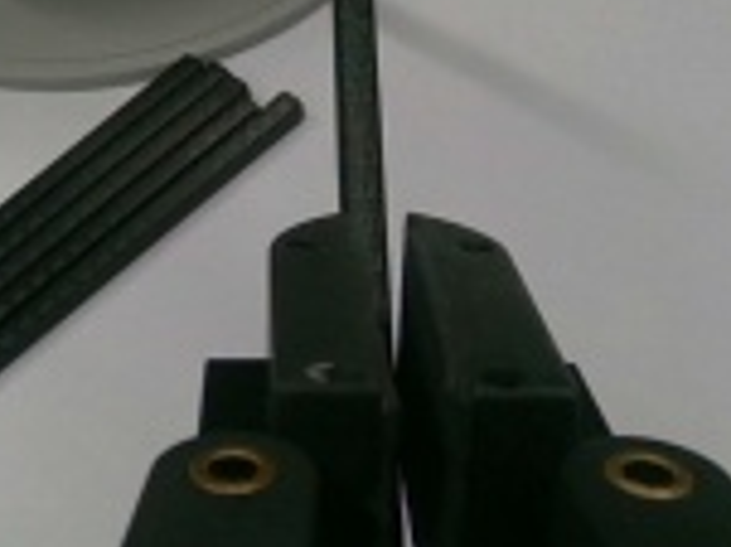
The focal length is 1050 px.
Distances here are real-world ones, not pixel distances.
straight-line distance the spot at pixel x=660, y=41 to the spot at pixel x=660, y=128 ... 2.7 cm
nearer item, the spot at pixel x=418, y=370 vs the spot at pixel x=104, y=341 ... the spot at pixel x=418, y=370
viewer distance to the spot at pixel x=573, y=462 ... 7.3 cm
